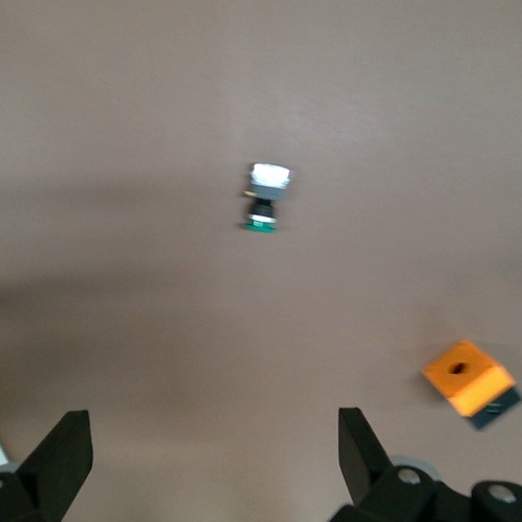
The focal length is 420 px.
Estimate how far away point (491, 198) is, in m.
0.528
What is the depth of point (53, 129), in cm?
47.6
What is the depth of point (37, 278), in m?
0.517
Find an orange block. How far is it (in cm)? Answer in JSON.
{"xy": [469, 377], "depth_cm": 51.8}
